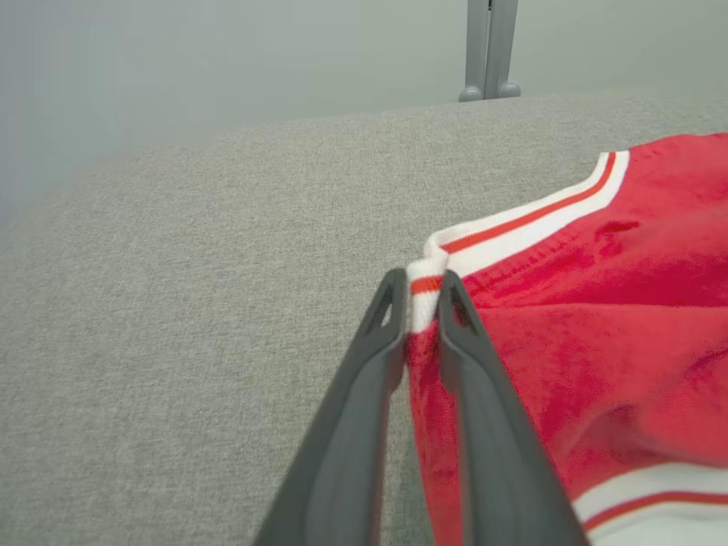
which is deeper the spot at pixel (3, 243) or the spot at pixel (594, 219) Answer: the spot at pixel (3, 243)
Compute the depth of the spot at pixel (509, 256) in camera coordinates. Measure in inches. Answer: about 6 inches
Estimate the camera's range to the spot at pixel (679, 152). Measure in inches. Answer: about 7 inches
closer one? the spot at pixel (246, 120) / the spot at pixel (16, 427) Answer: the spot at pixel (16, 427)
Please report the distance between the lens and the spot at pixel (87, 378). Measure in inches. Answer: about 7 inches
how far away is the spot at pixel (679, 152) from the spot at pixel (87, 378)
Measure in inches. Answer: about 13 inches
